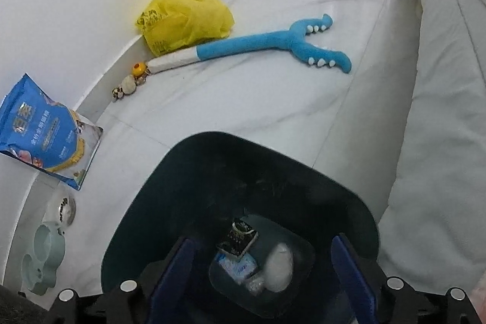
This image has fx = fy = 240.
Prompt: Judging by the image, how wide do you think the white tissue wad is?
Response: around 5.4 cm

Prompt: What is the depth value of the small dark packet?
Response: around 43.0 cm

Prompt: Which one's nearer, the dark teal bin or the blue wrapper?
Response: the dark teal bin

